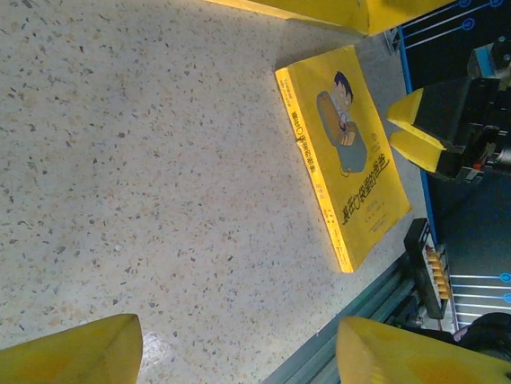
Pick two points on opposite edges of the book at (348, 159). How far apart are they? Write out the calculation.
Real size ≈ 20.7 cm
Edges: (313, 57), (377, 241)
Apparent size = √((377 − 313)² + (241 − 57)²) = 195 px
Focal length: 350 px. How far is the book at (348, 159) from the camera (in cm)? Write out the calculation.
Distance = focal length × real size ÷ apparent size = 350 × 20.7 ÷ 195 = 37.2 cm
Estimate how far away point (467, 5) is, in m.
0.56
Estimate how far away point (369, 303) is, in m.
0.41
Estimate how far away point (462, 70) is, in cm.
58.4
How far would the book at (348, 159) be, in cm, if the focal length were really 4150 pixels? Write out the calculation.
Distance = focal length × real size ÷ apparent size = 4150 × 20.7 ÷ 195 = 440.5 cm
